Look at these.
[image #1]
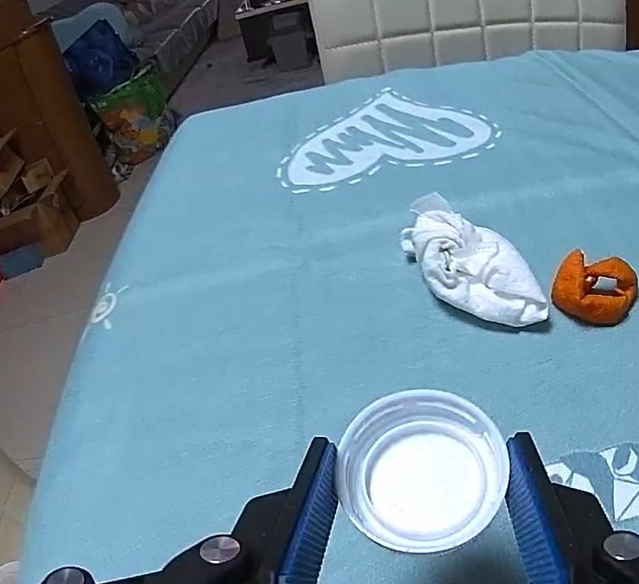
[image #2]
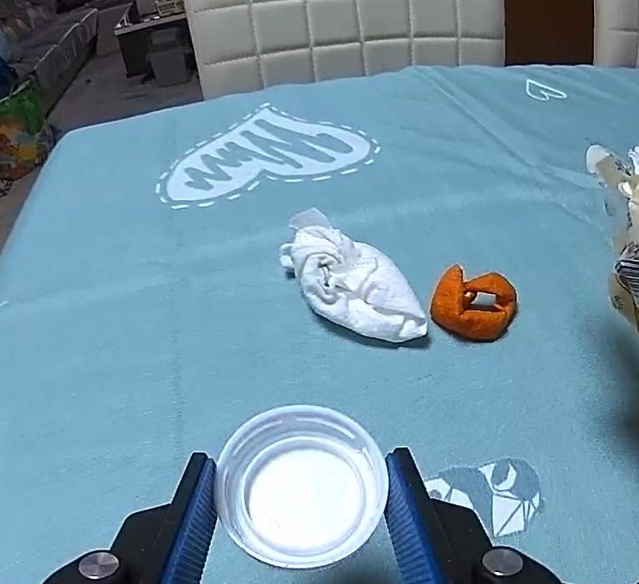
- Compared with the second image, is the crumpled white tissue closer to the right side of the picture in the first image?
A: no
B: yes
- B: yes
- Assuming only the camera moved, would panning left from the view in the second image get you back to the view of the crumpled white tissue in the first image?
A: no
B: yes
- B: yes
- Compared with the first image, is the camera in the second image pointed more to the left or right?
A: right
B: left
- A: right
